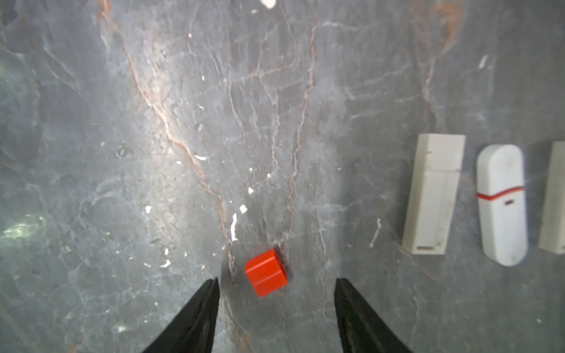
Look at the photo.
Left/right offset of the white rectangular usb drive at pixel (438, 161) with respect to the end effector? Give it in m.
Looks like 0.075 metres right.

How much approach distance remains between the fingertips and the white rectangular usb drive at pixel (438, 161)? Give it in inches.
0.9 inches from the fingertips.

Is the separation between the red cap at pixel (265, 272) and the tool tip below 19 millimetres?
Yes

